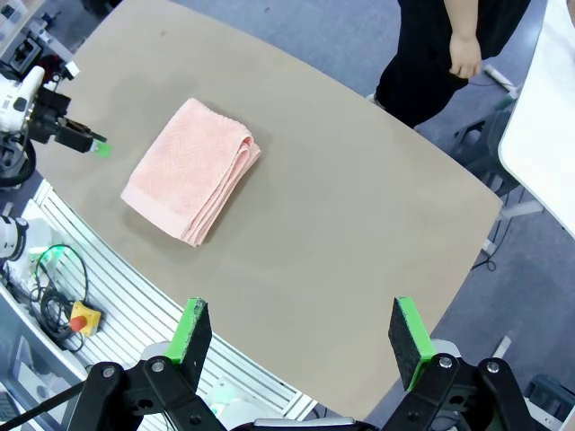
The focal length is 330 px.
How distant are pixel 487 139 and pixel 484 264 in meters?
0.697

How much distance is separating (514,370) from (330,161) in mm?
1750

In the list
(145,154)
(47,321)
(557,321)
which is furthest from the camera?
(557,321)

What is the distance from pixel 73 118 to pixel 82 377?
72.2cm

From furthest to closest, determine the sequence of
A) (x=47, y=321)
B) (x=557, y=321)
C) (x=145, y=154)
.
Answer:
(x=557, y=321), (x=47, y=321), (x=145, y=154)

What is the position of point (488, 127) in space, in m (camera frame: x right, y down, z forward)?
(0.864, -0.405, 1.189)

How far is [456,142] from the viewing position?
1549 mm

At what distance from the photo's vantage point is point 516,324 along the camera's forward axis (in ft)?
4.771

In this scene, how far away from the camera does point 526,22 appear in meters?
1.647

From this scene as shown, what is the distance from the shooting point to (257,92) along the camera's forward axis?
2.267 ft

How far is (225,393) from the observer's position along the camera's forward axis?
0.752 m

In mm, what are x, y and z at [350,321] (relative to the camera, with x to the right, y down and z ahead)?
(126, 204, 635)

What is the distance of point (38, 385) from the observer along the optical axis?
711 mm

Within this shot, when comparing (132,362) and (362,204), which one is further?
(132,362)

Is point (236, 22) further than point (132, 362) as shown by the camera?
Yes

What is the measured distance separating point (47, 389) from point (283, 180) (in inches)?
37.90

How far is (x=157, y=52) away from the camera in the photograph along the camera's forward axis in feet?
2.348

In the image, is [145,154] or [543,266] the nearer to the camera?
[145,154]

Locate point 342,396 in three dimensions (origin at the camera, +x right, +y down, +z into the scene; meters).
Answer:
(0.114, 0.374, 0.620)

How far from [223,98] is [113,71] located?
1.126 feet

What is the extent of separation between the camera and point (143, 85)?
70.7 centimetres

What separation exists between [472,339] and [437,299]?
1.156 metres

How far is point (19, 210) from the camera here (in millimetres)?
1700
